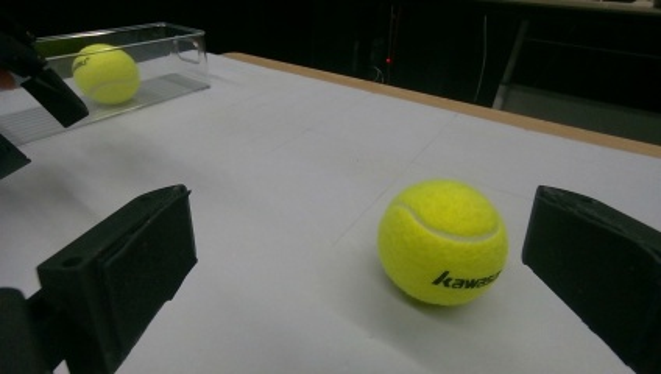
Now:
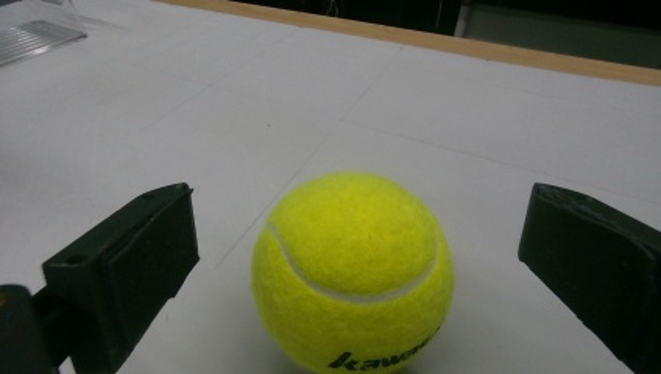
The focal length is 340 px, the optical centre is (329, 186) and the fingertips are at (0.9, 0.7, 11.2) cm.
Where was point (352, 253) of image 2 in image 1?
[454, 213]
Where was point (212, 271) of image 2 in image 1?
[330, 248]
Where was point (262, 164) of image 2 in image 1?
[356, 186]
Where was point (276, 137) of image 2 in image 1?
[364, 169]
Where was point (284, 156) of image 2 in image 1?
[372, 182]
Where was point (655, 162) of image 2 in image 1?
out of view
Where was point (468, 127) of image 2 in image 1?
[511, 175]
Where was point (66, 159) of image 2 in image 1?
[214, 169]
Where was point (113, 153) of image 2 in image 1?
[246, 169]
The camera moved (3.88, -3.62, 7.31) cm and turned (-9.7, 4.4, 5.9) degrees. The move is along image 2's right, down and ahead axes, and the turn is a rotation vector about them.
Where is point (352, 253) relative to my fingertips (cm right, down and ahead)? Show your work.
Match in image 1: (454, 213)
Lens distortion: small
Without the rotation = (454, 213) rotated by (9.7, -4.4, -5.9) degrees = (425, 144)
Disparity in y = 144 - 253 = -109 px
Pixels from centre = 144 - 186 = -42 px
Depth = (focal length · move down - pixels from centre · move ahead) / disparity = (340 · (-3.62) - (-42) · 7.31) / (-109) = (-1230.8 - (-307.02)) / (-109) = -923.78 / (-109) = 8.5 cm
Right of the camera = (x - centre x) · depth / focal length = (352 - 329) · 8.5 / 340 = 0.6 cm
Down from the camera = (y - centre y) · depth / focal length = (253 - 186) · 8.5 / 340 = 1.7 cm
From the fingertips = (right, down, depth) - fingertips = (0.6, 1.7, 8.5) - (0.9, 0.7, 11.2) = (-0.3, 1.0, -2.7) cm
Between the fingers? maybe
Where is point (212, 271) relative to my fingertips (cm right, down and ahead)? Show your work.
Match in image 1: (330, 248)
Lens distortion: small
Without the rotation = (330, 248) rotated by (9.7, -4.4, -5.9) degrees = (307, 191)
Disparity in x = 307 - 212 = 95 px
Pixels from centre = 307 - 329 = -22 px
Depth = (focal length · move right - pixels from centre · move ahead) / disparity = (340 · 3.88 - (-22) · 7.31) / 95 = (1319.2 - (-160.82)) / 95 = 1480.02 / 95 = 15.6 cm
Right of the camera = (x - centre x) · depth / focal length = (212 - 329) · 15.6 / 340 = -5.4 cm
Down from the camera = (y - centre y) · depth / focal length = (271 - 186) · 15.6 / 340 = 3.9 cm
From the fingertips = (right, down, depth) - fingertips = (-5.4, 3.9, 15.6) - (0.9, 0.7, 11.2) = (-6.3, 3.2, 4.4) cm
Between the fingers? no
